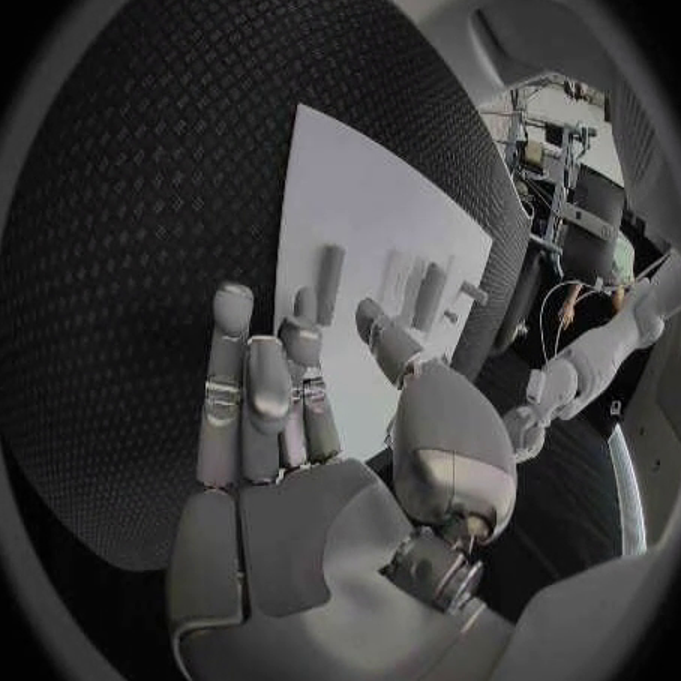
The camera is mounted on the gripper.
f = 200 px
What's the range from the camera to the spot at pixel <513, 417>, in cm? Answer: Approximately 33.8 centimetres
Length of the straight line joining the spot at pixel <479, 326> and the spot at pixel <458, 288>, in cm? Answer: Approximately 25.6 centimetres
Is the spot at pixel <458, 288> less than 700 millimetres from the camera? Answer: Yep
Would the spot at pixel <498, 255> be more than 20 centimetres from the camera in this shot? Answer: Yep
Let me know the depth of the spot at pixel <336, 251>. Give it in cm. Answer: Approximately 13.7 centimetres
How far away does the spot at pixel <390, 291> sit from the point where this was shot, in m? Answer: Approximately 0.204 metres
